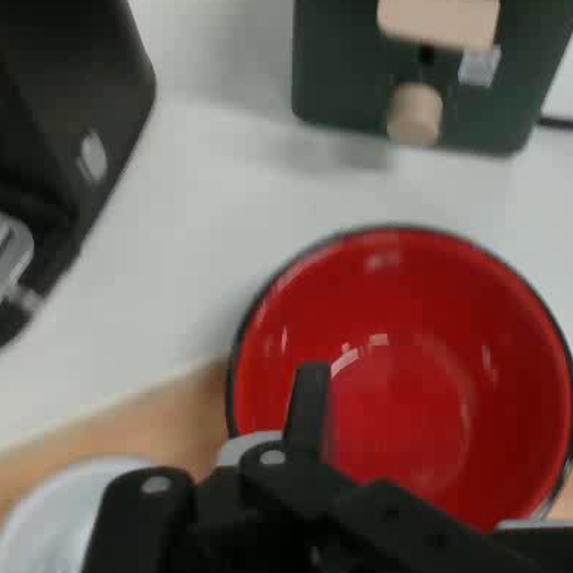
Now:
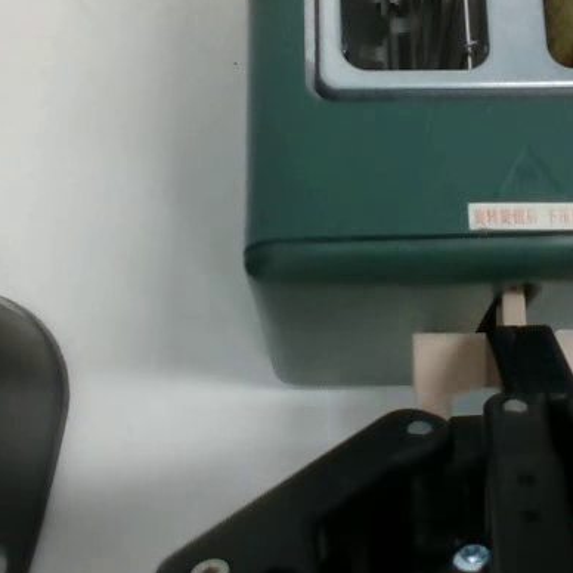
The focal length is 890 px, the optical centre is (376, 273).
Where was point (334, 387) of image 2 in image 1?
[328, 129]
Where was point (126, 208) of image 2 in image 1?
[210, 3]
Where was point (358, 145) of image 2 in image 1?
out of view
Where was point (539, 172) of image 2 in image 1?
out of view
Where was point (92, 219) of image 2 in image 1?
[187, 4]
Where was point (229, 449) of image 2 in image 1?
[252, 154]
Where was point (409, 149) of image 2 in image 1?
out of view
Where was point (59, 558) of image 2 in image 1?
[130, 193]
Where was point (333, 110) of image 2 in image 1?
out of view
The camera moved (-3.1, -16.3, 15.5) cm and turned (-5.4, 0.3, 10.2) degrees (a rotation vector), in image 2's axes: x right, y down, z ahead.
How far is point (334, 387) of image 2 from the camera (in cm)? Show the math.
Match in image 1: (328, 129)
Lens distortion: small
With the camera's turn undone = (328, 129) rotated by (5.4, -0.3, -10.2) degrees = (290, 53)
Shift in y = 53 - 387 = -334 px
Pixels from centre = 53 - 273 = -220 px
Depth = (focal length * move down - pixels from centre * move ahead) / shift = (890 * (-16.3) - (-220) * 15.5) / (-334) = (-14507 - (-3410)) / (-334) = -11097 / (-334) = 33.2 cm
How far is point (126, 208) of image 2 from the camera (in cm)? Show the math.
Match in image 1: (210, 3)
Lens distortion: small
With the camera's turn undone = (210, 3) rotated by (5.4, -0.3, -10.2) degrees = (145, -56)
Shift in y = -56 - 208 = -264 px
Pixels from centre = -56 - 273 = -329 px
Depth = (focal length * move down - pixels from centre * move ahead) / shift = (890 * (-16.3) - (-329) * 15.5) / (-264) = (-14507 - (-5099.5)) / (-264) = -9407.5 / (-264) = 35.6 cm
